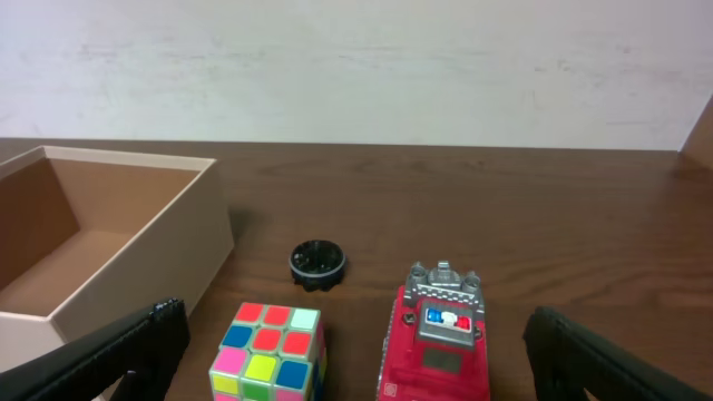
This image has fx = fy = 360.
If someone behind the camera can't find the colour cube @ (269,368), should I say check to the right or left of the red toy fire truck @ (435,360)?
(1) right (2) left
(2) left
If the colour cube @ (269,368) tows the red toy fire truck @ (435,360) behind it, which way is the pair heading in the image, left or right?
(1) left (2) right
(1) left
